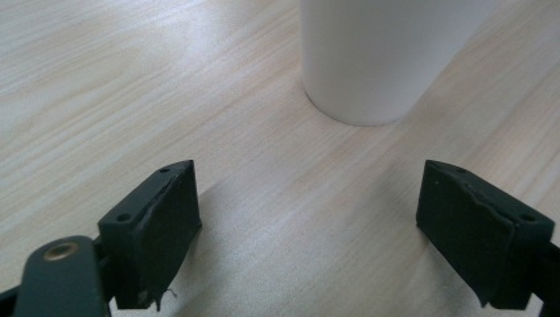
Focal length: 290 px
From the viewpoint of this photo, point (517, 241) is 2.4 inches away.
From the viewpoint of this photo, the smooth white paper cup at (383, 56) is 3.7 inches away.
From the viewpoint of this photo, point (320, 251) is 4.1 inches away.
